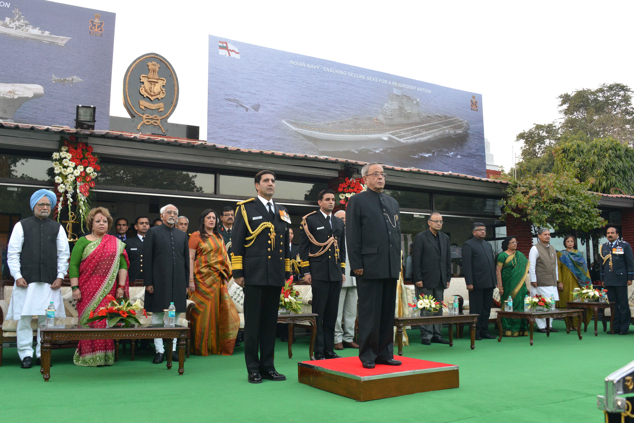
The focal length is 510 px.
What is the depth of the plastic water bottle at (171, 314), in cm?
528.1
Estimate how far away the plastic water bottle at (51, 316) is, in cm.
493.4
